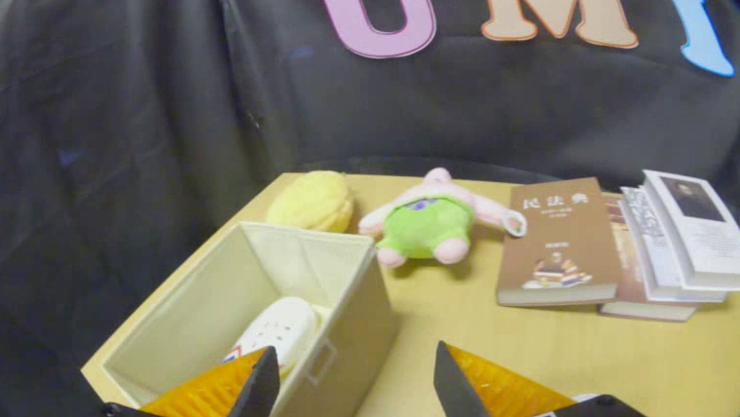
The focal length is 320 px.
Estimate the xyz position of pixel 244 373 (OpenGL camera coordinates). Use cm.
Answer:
(-5.1, -7.6, -10.7)

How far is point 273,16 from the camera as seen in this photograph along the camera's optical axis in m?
0.747

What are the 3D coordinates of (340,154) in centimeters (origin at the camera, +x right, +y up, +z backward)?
(-8.8, 18.7, -94.6)

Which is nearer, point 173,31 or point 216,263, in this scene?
point 216,263

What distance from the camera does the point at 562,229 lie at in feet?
1.332

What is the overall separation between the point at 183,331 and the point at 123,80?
2.562ft

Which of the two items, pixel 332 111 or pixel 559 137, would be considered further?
pixel 332 111

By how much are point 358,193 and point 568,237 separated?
44.9 centimetres

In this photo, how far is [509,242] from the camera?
43.3 cm

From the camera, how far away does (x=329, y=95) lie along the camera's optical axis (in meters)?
0.847

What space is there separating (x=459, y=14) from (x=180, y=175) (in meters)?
0.884

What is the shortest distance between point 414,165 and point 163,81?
0.782 m

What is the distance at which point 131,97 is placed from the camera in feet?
2.081

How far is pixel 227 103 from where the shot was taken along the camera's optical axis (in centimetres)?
87.5

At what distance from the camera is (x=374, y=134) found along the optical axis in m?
0.864

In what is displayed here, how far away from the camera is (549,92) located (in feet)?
1.950

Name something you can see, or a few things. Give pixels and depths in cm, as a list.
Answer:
- table [606, 356]: 26.7 cm

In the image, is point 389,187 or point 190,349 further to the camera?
point 389,187
